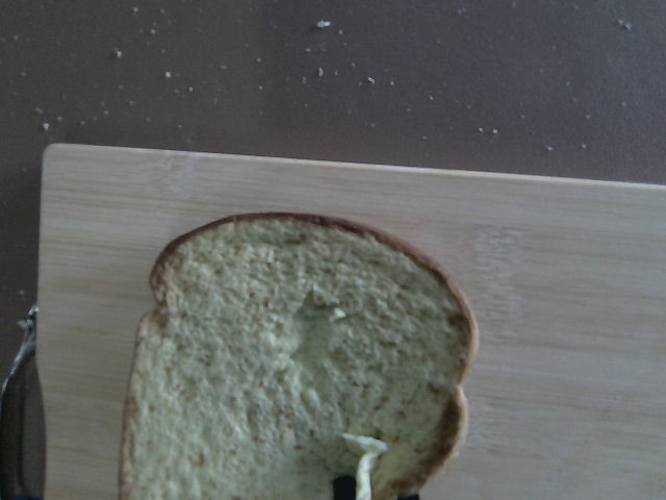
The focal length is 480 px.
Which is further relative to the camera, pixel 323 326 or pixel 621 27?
pixel 621 27

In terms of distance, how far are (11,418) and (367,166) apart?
0.174 m

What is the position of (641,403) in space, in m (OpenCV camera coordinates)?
(0.097, 0.049, 0.152)

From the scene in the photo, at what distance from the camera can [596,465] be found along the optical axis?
154mm

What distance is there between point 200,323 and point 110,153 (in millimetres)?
70

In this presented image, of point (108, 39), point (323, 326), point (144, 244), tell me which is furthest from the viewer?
point (108, 39)

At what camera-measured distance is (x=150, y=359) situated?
0.148m

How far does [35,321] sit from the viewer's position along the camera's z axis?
0.606ft

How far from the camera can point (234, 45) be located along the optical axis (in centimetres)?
18.3

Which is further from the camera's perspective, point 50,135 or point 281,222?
point 50,135

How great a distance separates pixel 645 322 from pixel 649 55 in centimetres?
9.3

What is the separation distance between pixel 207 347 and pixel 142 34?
12.5 centimetres

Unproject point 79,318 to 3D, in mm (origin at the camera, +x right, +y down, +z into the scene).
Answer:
(-90, 25, 170)

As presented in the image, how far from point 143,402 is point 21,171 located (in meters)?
0.114

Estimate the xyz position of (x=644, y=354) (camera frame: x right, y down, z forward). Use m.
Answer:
(0.098, 0.033, 0.151)

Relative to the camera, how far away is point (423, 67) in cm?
17.5

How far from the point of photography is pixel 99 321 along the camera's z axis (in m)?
0.170

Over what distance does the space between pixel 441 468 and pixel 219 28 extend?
172 mm

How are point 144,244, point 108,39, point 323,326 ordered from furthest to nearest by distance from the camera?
point 108,39 → point 144,244 → point 323,326

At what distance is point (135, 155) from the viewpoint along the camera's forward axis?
0.542 ft

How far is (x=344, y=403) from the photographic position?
0.143 meters

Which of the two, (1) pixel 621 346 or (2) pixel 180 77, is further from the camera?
(2) pixel 180 77

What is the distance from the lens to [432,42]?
0.175m
